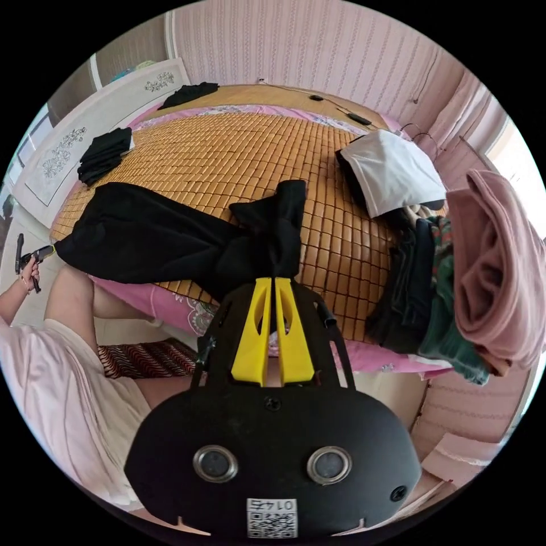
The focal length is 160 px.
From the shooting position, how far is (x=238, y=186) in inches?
13.08

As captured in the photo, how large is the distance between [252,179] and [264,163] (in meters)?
0.08

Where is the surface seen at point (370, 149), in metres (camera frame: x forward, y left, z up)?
(0.267, -0.236, 0.311)

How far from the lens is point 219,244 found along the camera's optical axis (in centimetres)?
27.7

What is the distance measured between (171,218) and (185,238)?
0.07m

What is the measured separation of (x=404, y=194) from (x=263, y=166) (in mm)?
349

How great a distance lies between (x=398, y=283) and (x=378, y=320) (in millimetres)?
78

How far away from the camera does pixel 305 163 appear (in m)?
0.38

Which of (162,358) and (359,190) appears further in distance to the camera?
(162,358)

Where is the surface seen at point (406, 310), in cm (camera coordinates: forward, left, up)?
(20.3, -21.8, -5.3)

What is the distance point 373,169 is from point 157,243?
489mm

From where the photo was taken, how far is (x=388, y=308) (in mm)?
238

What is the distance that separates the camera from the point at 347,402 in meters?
0.04

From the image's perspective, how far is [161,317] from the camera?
277 mm

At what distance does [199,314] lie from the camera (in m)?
0.26

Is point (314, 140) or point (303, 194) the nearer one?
point (303, 194)

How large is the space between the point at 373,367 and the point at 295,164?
0.53m

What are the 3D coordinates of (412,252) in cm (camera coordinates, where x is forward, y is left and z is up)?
(22.7, -25.8, 4.7)

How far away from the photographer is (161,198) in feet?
0.98

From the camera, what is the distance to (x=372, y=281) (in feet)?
0.93

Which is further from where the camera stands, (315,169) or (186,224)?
(315,169)
